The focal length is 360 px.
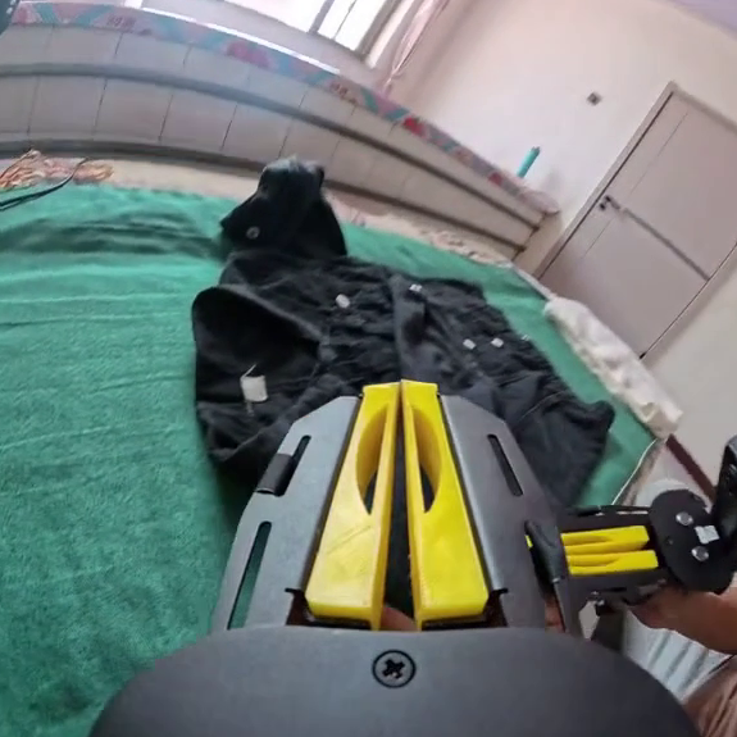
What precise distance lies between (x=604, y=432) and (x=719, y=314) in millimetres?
2527

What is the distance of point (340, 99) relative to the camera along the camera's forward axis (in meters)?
1.33

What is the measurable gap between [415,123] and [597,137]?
1981mm

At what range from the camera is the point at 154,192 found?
1.974 ft

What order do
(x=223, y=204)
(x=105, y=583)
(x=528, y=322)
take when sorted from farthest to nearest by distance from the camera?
(x=528, y=322)
(x=223, y=204)
(x=105, y=583)

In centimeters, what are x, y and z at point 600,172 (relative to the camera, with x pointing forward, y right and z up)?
(238.1, 189.1, 169.1)

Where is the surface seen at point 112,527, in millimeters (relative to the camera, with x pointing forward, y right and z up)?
(222, -200, -117)

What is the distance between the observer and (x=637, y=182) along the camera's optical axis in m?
2.18

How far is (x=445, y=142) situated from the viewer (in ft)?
5.81

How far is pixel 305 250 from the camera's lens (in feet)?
2.13

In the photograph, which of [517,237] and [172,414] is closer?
[172,414]

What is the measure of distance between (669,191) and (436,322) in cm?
290.3

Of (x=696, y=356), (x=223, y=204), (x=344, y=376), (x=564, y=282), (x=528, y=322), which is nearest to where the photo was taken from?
(x=344, y=376)

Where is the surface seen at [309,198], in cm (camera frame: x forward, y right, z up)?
(64.1, -11.5, 32.1)

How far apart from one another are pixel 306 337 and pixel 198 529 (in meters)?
0.26

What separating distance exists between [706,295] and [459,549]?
3.20 m

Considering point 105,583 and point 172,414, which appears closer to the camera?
point 105,583

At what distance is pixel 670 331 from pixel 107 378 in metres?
3.23

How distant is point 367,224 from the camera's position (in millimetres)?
1038

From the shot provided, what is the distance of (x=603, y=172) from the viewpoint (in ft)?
7.77

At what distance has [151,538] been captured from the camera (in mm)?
231

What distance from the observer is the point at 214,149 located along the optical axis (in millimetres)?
1243

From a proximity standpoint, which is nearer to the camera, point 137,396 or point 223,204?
point 137,396
